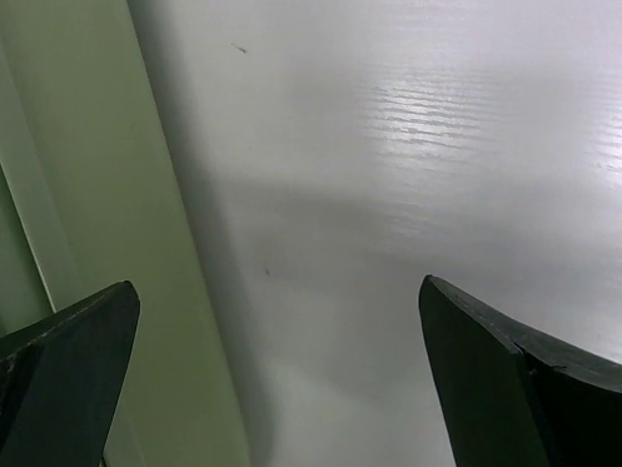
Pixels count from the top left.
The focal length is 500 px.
Question: which one is more distant point 586,257 or point 14,262
Answer: Point 586,257 sits farther back.

Question: Find the depth of point 389,115. No need to be exact.
Answer: Approximately 21 cm.

Question: Out of point 233,210 and point 48,448, which one is the farther away?
Answer: Point 233,210 is farther.

Question: the depth at point 294,30? No need to be exact.
Answer: 22 cm or so.

Question: Tell me how far it is between point 48,448 and point 317,243. No need to be exact.
Answer: Roughly 15 cm.

